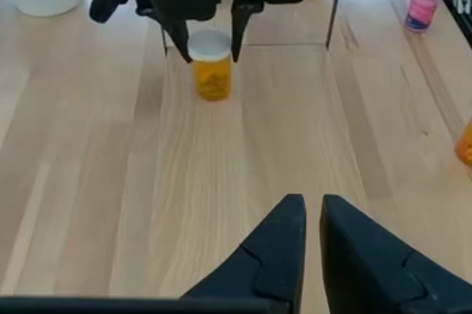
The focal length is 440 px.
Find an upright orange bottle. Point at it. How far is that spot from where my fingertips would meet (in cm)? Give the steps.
Where the fingertips would meet: pixel (314, 214), depth ≈ 11.0 cm
Upright orange bottle: pixel (213, 75), depth ≈ 44.9 cm
Ahead = object depth − fingertip depth = 44.9 − 11.0 = 33.9 cm
Right of the fingertips ≈ -7.3 cm
Down from the fingertips ≈ -8.5 cm
Total distance = √(ahead² + right² + down²) = √(33.9² + (-7.3)² + (-8.5)²) = 35.7 cm
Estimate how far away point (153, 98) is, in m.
0.54
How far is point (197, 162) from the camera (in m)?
0.43
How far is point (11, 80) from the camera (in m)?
0.55
